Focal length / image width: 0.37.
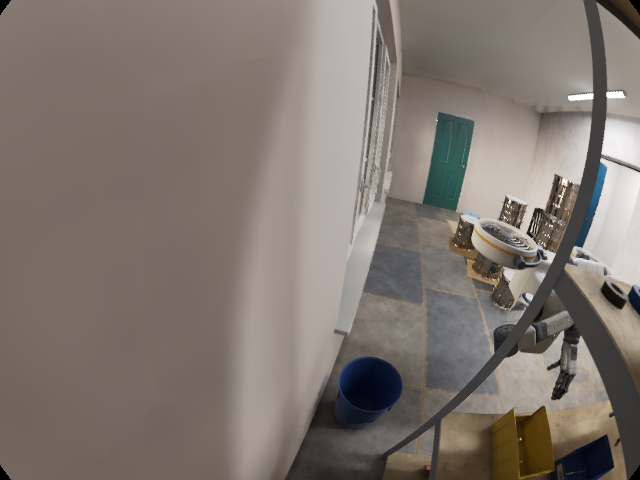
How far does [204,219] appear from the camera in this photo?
5.08 inches

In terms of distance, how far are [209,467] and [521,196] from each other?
19.446ft

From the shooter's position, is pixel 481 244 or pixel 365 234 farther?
pixel 365 234

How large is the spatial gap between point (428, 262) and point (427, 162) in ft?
8.786

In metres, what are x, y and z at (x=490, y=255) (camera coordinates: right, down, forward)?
(0.598, 0.054, 0.677)

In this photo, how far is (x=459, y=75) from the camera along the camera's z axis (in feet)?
9.444

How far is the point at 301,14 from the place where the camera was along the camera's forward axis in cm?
15.2

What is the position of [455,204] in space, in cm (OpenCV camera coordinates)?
(290.6, -76.1, 444.9)

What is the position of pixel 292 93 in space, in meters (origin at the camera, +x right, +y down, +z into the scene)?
(-0.025, -0.136, 0.188)

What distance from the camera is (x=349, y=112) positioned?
0.401 meters

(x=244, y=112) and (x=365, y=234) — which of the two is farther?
(x=365, y=234)

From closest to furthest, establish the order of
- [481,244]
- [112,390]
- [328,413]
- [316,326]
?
[112,390], [316,326], [481,244], [328,413]

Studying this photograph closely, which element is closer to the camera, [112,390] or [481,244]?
[112,390]

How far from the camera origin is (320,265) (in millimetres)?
435

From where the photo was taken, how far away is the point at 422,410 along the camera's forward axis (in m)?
1.064

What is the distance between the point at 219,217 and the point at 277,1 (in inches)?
7.03

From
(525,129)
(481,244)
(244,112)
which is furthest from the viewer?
(525,129)

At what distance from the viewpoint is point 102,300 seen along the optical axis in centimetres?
6.9

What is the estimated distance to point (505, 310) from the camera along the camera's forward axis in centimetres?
182.4

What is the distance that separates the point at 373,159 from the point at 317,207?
1.521m

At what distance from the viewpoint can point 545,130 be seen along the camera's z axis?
2.778 meters

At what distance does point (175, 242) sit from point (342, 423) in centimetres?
133.3

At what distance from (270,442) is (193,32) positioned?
600mm
